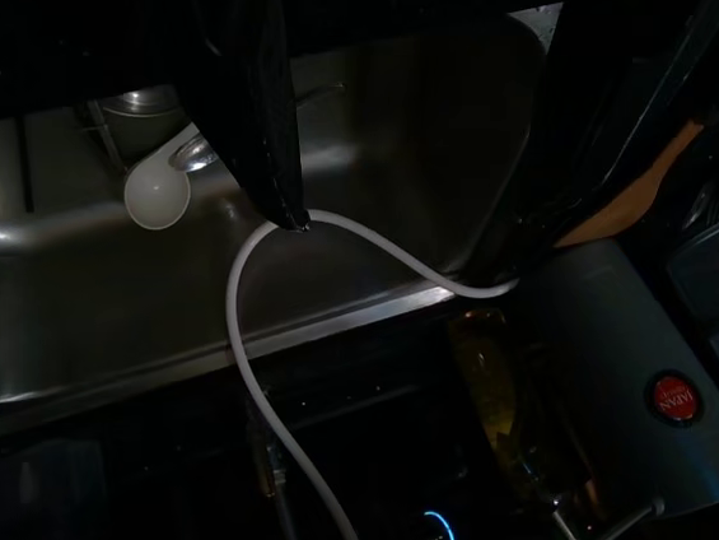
| the spot at pixel x=55, y=315/the spot at pixel x=680, y=149 closer to camera | the spot at pixel x=680, y=149 |
| the spot at pixel x=312, y=149/the spot at pixel x=615, y=308 closer to camera | the spot at pixel x=615, y=308 |
| the spot at pixel x=55, y=315 to the spot at pixel x=125, y=371 dist | 0.093 m |
| the spot at pixel x=125, y=371 depth | 0.501 m |
| the spot at pixel x=101, y=446 range from camera | 0.550 m |
| viewer distance to the spot at pixel x=57, y=228 | 0.533 m |
